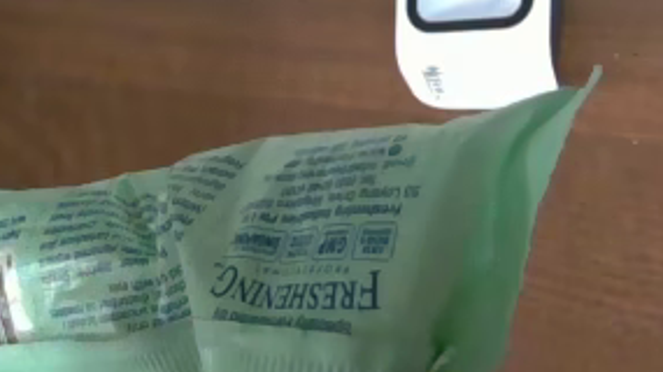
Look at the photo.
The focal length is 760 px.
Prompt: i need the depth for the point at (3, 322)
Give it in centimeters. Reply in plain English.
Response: Around 11.5 centimeters.

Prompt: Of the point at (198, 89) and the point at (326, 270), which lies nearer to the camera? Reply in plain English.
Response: The point at (326, 270), it seems.

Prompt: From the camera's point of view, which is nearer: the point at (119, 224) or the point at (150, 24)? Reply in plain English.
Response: The point at (119, 224) is the nearer one.

